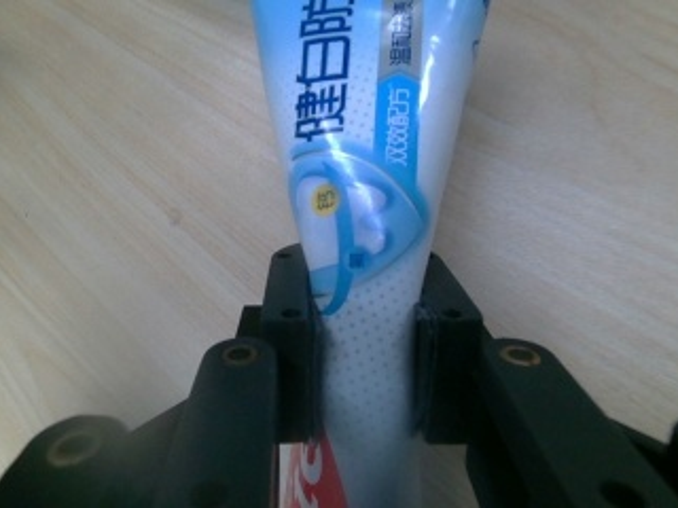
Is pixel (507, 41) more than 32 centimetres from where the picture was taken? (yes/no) No.
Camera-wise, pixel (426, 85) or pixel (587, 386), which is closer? Pixel (426, 85).
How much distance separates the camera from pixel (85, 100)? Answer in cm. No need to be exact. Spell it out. Eighteen centimetres.
